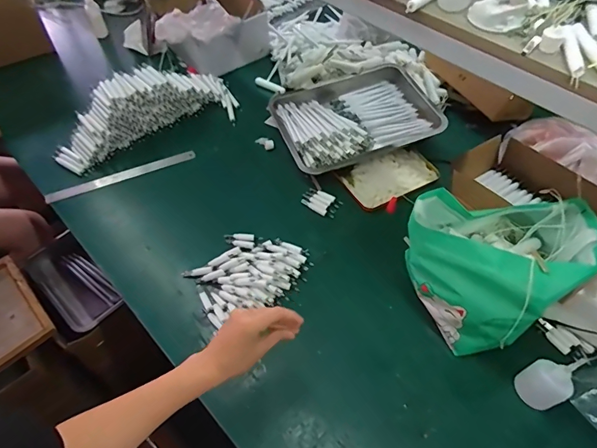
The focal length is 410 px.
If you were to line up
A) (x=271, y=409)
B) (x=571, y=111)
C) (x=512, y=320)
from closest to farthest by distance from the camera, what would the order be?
(x=571, y=111) < (x=512, y=320) < (x=271, y=409)

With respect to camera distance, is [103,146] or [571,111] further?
[103,146]

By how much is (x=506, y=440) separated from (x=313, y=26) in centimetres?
116.3

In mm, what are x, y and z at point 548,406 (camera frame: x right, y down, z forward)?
(367, 267, 602)

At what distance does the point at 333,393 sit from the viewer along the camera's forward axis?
0.652m

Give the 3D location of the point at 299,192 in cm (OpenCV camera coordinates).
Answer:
(0.2, -6.7, 87.7)

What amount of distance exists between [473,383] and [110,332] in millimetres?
970

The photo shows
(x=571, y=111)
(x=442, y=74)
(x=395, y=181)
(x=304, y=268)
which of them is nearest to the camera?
(x=571, y=111)

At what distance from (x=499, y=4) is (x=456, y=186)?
36.0cm

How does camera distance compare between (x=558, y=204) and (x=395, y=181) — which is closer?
(x=558, y=204)

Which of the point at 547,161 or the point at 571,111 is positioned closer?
the point at 571,111

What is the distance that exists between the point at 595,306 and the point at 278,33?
1041 mm

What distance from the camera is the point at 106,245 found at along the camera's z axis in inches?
32.21

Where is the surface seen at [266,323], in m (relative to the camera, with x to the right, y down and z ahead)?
(-0.039, 0.121, 0.498)

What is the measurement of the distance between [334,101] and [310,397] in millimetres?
693

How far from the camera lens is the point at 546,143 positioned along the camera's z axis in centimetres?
80.7

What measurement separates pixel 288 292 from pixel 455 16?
49.9 cm

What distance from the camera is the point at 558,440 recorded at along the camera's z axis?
0.604 meters

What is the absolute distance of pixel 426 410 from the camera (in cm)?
62.9

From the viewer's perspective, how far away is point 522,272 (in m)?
0.531

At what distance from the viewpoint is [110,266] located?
790 millimetres

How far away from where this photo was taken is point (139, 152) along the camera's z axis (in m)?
0.981

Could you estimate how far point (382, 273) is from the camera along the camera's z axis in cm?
77.3
